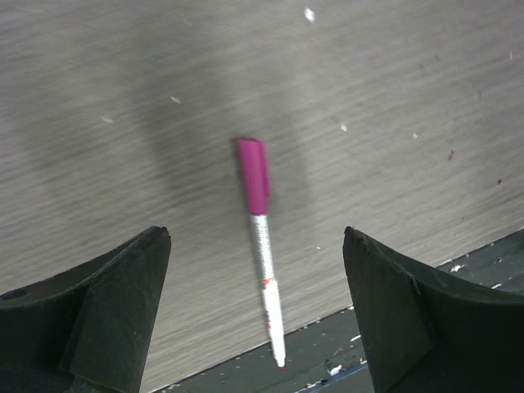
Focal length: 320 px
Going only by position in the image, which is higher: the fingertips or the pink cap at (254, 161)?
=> the pink cap at (254, 161)
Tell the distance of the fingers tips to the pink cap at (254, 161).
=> 45 mm
